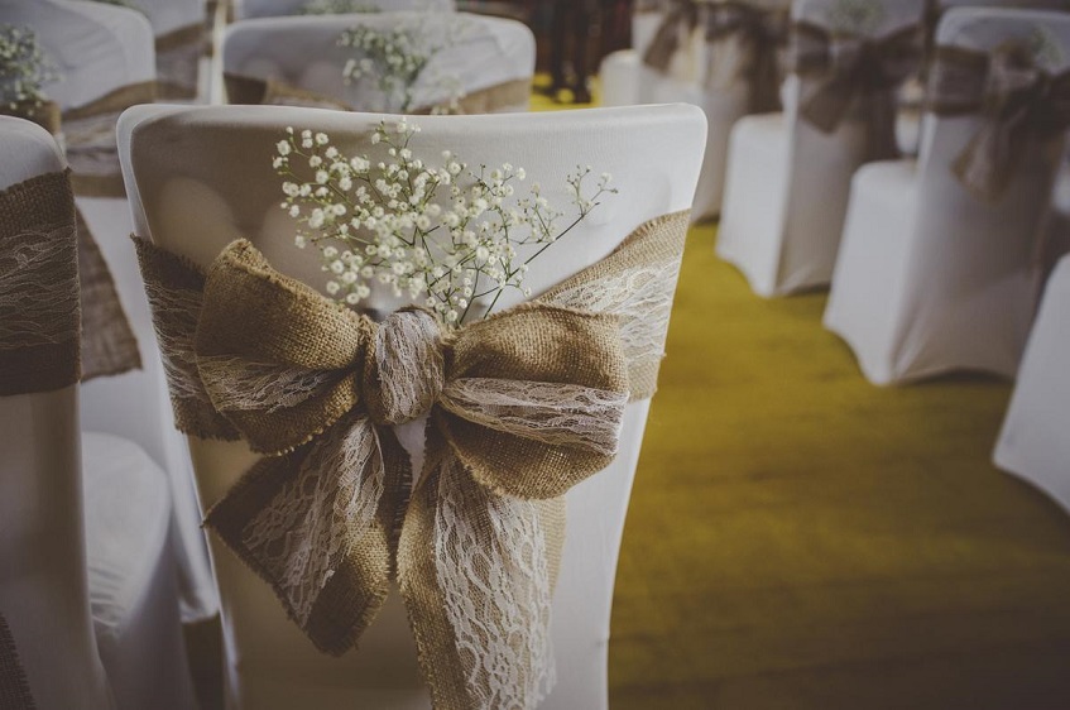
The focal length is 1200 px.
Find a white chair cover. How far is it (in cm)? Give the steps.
Location: (326, 58)
Endpoints: (222, 51), (533, 58)
Size in pixels = √((533 - 222)² + (58 - 51)²) = 311 px
Actual size ≈ 42.4 cm
Distance from the camera = focal length × actual size / size in pixels = 1200 × 42.4 / 311 = 163.6 cm
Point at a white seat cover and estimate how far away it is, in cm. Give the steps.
Location: (272, 233)
Endpoints: (408, 708), (418, 121)
Size in pixels = √((418 - 408)² + (708 - 121)²) = 587 px
Actual size ≈ 42.9 cm
Distance from the camera = focal length × actual size / size in pixels = 1200 × 42.9 / 587 = 87.7 cm
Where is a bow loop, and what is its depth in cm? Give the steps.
Location: (276, 351)
Endpoints: (220, 255), (321, 430)
Size in pixels = √((321 - 220)² + (430 - 255)²) = 202 px
Actual size ≈ 13.6 cm
Distance from the camera = focal length × actual size / size in pixels = 1200 × 13.6 / 202 = 80.8 cm
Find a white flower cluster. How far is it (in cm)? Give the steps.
Location: (420, 220)
Endpoints: (286, 197), (556, 240)
Size in pixels = √((556 - 286)² + (240 - 197)²) = 273 px
Actual size ≈ 19.1 cm
Distance from the camera = focal length × actual size / size in pixels = 1200 × 19.1 / 273 = 84.0 cm
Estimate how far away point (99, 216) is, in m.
1.404
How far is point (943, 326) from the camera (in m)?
2.298
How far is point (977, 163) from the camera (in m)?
2.053
